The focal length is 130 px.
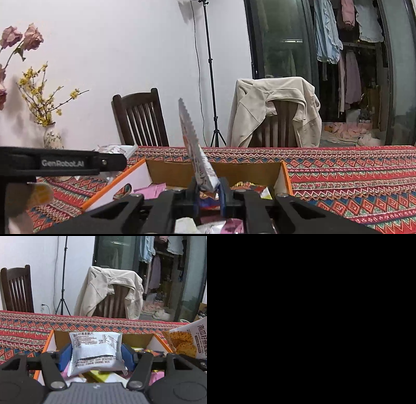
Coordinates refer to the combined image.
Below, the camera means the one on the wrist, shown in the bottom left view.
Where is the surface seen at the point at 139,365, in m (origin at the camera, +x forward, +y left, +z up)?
(0.084, -0.025, -0.030)

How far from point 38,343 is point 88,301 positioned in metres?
0.77

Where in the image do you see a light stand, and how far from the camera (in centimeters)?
(63, 284), 168.6 centimeters

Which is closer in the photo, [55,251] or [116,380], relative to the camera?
[116,380]

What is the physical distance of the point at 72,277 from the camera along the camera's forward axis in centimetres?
171.2

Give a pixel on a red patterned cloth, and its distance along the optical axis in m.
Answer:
[9,330], 0.436 m

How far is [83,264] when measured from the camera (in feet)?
5.59

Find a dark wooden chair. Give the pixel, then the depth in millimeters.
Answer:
(16, 291), 799 millimeters

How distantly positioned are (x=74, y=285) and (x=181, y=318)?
87.31 inches

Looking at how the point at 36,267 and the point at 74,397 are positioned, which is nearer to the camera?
the point at 74,397

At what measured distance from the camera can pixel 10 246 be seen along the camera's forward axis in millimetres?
623

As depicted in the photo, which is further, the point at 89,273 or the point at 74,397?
the point at 89,273

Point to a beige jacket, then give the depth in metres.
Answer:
(109, 292), 1.162 metres

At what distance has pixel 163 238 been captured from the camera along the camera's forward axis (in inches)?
82.04

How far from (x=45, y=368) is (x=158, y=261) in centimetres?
361.3

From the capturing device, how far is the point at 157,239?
7.476ft

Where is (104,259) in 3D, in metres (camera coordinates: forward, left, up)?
(1.869, -0.027, 0.903)

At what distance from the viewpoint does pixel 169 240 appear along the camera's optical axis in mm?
2303

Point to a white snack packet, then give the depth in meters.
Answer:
(95, 342), 0.139 meters

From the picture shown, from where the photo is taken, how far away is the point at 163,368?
92 millimetres

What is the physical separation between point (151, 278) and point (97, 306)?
2.45 meters

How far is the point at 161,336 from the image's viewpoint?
1.845 feet
